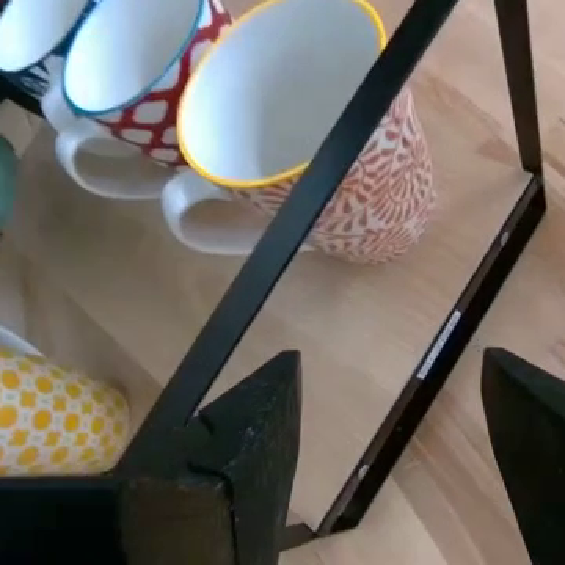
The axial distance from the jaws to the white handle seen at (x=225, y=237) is 114 millimeters.
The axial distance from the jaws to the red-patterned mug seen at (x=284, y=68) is 111 millimeters.
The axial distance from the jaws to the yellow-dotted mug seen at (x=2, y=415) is 131 millimeters.
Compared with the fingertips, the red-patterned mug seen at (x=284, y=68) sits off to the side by 34 millimeters left.
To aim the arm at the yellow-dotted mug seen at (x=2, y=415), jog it 194 millimeters left and 104 millimeters down.
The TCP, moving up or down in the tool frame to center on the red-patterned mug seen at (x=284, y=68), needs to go 64 millimeters up.
